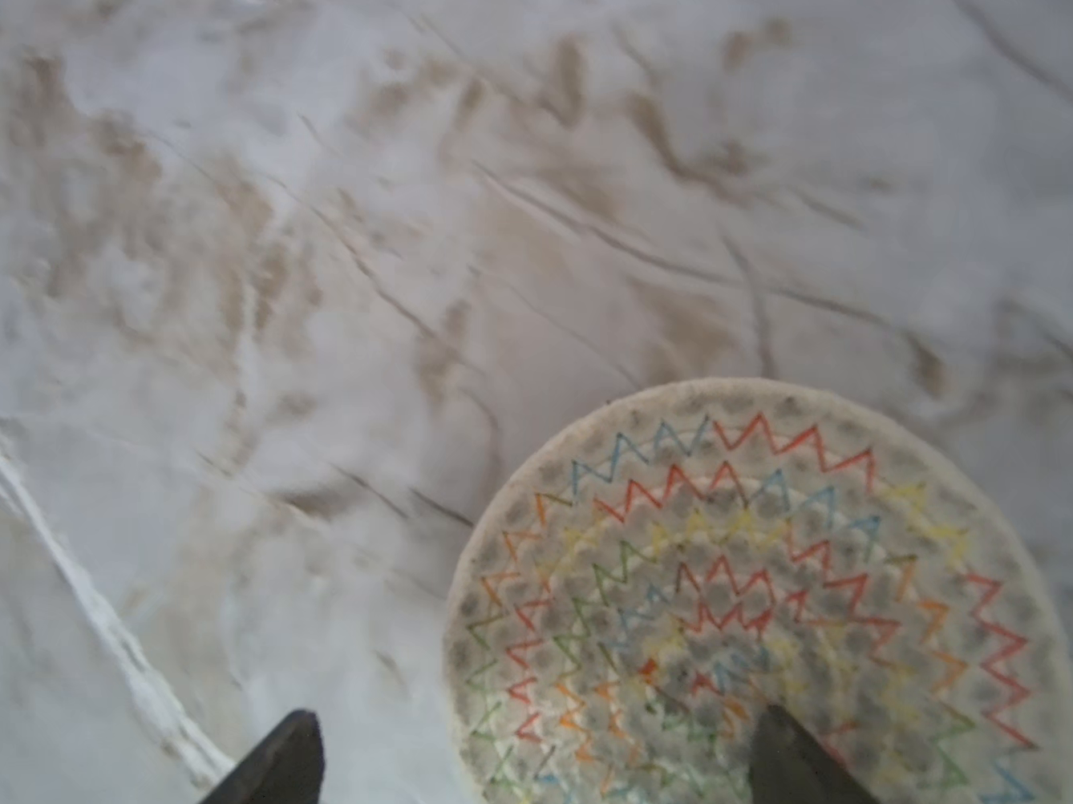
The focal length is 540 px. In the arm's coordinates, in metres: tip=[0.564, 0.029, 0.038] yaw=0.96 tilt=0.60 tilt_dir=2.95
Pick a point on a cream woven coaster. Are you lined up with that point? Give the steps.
Cream woven coaster: pixel (762, 620)
Spot straight below the gripper: (546, 710)
Error right in the picture ≈ 0.040 m
Error up in the picture ≈ 0.018 m
Picture right, in the arm's axes = (cos(yaw), sin(yaw)) = (cos(0.96), sin(0.96)) = (0.574, 0.819)
Picture up, in the arm's axes = (-sin(yaw), cos(yaw)) = (-0.819, 0.574)
Move = error right × picture right + error up × picture up = 0.040 × (0.574, 0.819) + 0.018 × (-0.819, 0.574) = (0.008, 0.043) m
Target = tip + move = (0.564, 0.029) + (0.008, 0.043) = (0.572, 0.072) m
Length of the move = √(0.008² + 0.043²) = 0.044 m
Lined up (within 0.02 m)? 0.044 ≥ 0.02, so no
